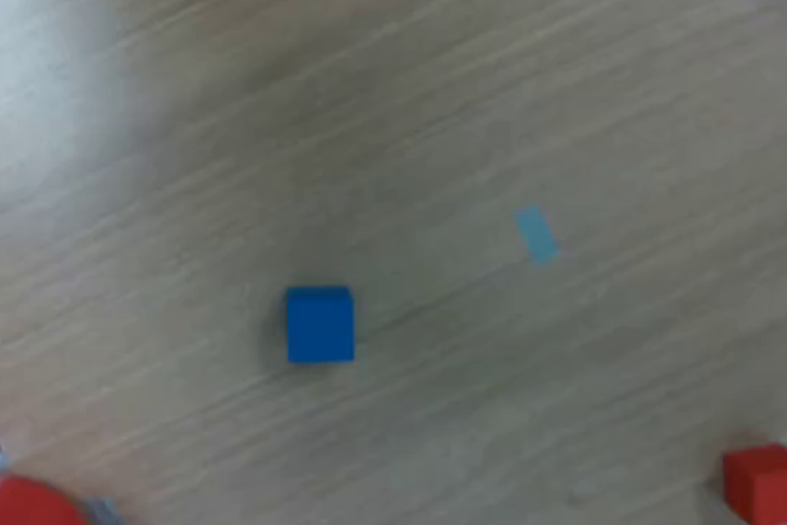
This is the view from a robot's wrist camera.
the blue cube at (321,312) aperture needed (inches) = 1.0
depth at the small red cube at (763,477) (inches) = 14.3
